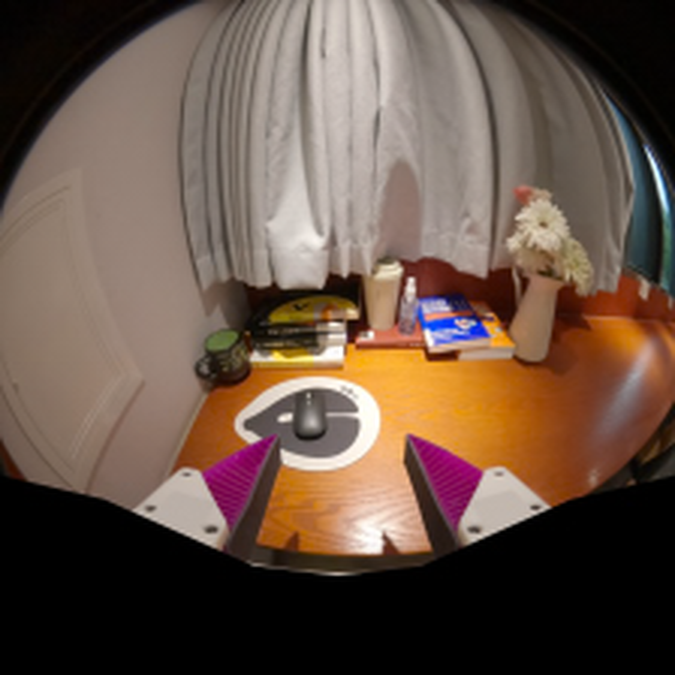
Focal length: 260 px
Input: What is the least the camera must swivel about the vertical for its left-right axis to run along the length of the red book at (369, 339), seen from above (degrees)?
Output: 5
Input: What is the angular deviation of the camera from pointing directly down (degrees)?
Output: 55
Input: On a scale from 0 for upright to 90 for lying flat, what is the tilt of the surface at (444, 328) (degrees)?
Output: 83
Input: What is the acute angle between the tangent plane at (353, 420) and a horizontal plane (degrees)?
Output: 1
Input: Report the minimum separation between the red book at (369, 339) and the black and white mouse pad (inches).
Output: 4.3
